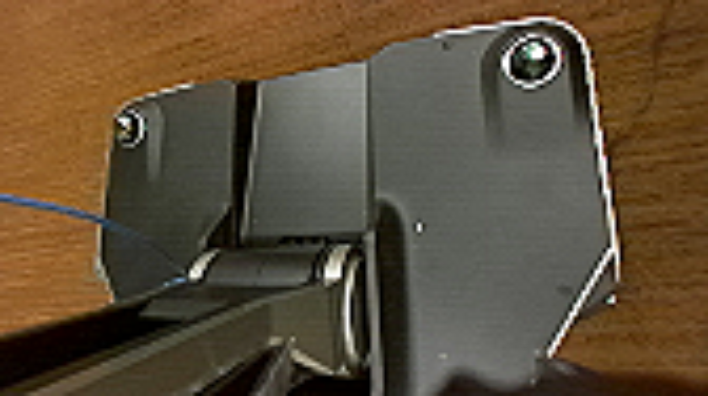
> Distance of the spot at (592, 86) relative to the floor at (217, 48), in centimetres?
about 69.9 cm
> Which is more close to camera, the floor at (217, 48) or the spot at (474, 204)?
the spot at (474, 204)
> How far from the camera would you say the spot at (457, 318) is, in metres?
about 0.380 m
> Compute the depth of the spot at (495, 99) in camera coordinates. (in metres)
about 0.402 m
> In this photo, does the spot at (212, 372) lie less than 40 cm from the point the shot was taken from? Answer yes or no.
yes
